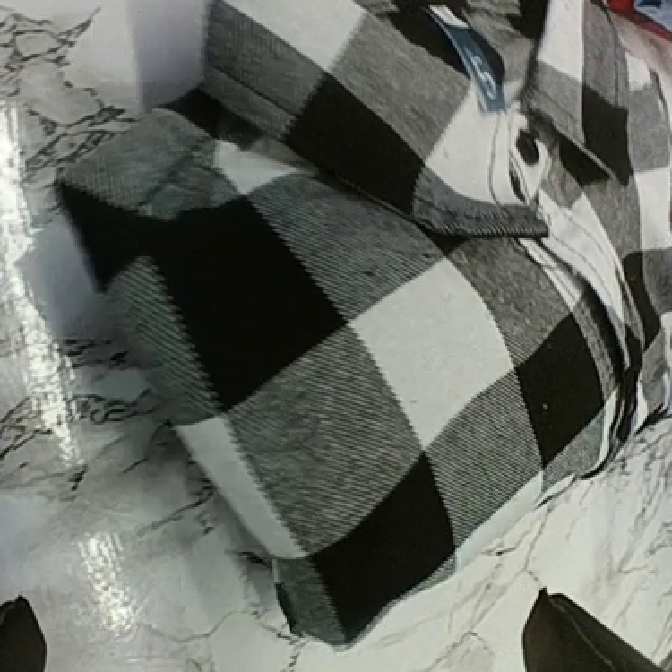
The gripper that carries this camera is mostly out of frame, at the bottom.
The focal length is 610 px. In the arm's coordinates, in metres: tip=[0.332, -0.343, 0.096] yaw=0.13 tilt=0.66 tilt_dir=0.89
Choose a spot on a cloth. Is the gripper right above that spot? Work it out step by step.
Cloth: at (396, 298)
Spot straight below the gripper: (140, 513)
Gap right in the picture ≈ 0.041 m
Gap up in the picture ≈ 0.059 m
Picture right, in the arm's axes = (cos(yaw), sin(yaw)) = (cos(0.13), sin(0.13)) = (0.992, 0.130)
Picture up, in the arm's axes = (-sin(yaw), cos(yaw)) = (-0.130, 0.992)
Move = gap right * picture right + gap up * picture up = 0.041 * (0.992, 0.130) + 0.059 * (-0.130, 0.992) = (0.033, 0.064) m
Target = tip + move = (0.332, -0.343) + (0.033, 0.064) = (0.365, -0.279) m
Length of the move = sqrt(0.033^2 + 0.064^2) = 0.072 m
Lined up (within 0.02 m)? 0.072 >= 0.02, so no
